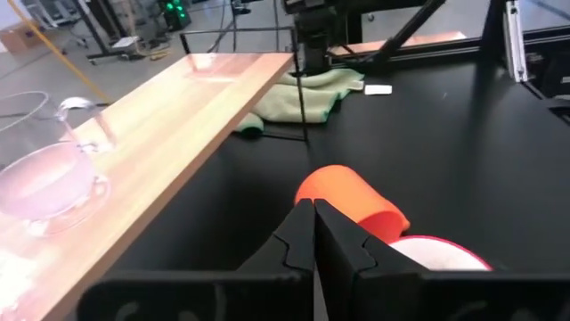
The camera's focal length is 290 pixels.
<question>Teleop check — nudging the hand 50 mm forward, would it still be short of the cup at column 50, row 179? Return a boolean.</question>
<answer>True</answer>
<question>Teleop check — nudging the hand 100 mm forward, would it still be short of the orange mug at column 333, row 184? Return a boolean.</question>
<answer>True</answer>
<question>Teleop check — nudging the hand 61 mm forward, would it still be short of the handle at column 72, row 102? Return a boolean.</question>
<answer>True</answer>
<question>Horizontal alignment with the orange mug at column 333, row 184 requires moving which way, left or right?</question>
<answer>right</answer>
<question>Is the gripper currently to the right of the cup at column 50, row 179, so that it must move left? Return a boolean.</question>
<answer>True</answer>
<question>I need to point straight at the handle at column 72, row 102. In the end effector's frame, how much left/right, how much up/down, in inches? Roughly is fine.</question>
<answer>left 7 and up 1</answer>
